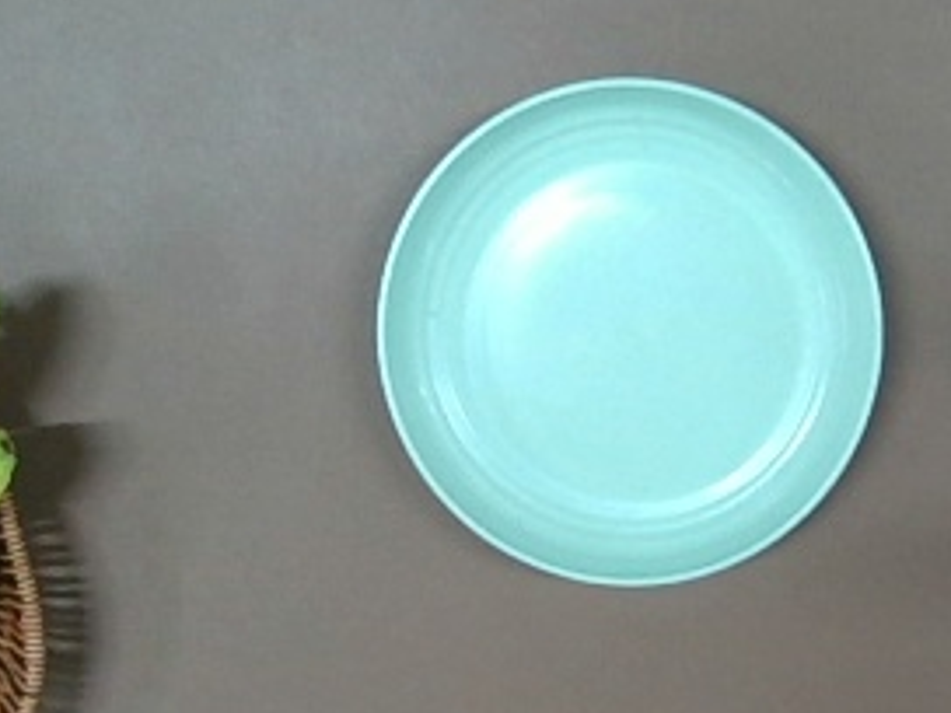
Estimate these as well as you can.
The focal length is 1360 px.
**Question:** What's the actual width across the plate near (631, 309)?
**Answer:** 19.8cm

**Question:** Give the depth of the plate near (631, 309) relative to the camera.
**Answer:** 55.0cm

